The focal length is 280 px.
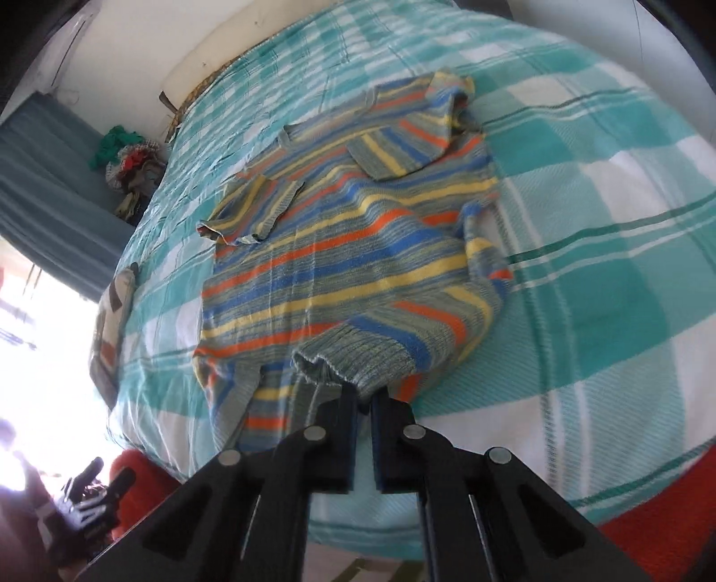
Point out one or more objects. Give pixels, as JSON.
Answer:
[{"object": "blown-out window", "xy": [40, 340]}]

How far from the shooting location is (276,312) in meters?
0.244

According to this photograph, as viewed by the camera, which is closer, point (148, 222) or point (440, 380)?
point (440, 380)

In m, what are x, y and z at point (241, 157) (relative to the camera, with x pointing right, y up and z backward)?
(-0.261, 0.326, -0.495)

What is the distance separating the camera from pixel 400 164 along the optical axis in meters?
0.249

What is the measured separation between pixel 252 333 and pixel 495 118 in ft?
1.113

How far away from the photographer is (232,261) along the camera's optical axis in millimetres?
326

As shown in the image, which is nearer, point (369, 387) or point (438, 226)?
point (369, 387)

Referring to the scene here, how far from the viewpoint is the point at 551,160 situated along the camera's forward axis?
6.79 inches

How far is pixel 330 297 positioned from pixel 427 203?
4.44 inches

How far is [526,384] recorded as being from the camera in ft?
0.437

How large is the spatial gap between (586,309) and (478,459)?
13.0 centimetres

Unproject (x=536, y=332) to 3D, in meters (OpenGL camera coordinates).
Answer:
(0.105, -0.015, -0.141)

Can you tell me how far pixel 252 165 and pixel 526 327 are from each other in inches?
19.26

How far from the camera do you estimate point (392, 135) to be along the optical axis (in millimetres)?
277

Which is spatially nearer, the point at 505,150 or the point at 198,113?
the point at 505,150

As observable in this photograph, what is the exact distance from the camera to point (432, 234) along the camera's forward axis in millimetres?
188

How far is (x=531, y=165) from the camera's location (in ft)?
0.593
